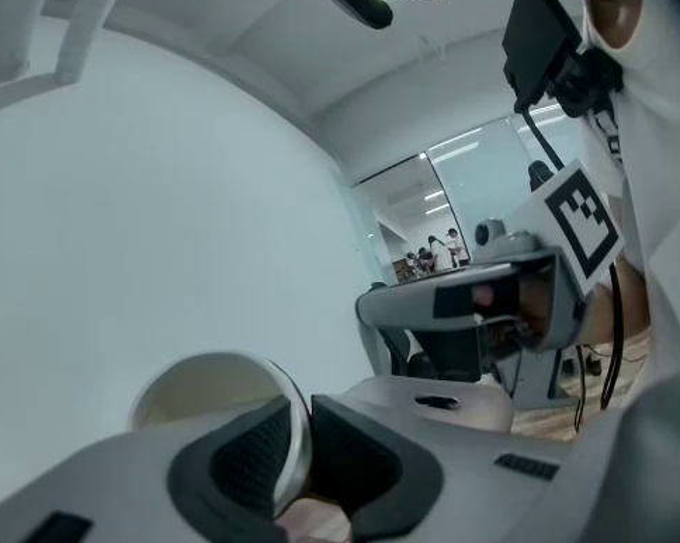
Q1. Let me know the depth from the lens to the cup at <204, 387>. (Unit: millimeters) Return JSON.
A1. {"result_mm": 104}

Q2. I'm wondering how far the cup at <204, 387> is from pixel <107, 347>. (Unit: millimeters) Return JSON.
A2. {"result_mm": 340}

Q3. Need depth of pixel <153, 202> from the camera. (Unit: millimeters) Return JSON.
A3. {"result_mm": 397}

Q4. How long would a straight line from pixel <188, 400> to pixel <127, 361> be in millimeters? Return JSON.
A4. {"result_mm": 326}

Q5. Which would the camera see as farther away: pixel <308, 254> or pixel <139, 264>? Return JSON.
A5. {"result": "pixel <308, 254>"}

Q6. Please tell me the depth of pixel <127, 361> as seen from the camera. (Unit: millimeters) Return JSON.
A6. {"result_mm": 240}

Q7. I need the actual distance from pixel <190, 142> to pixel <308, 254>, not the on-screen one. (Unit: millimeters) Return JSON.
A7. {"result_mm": 664}

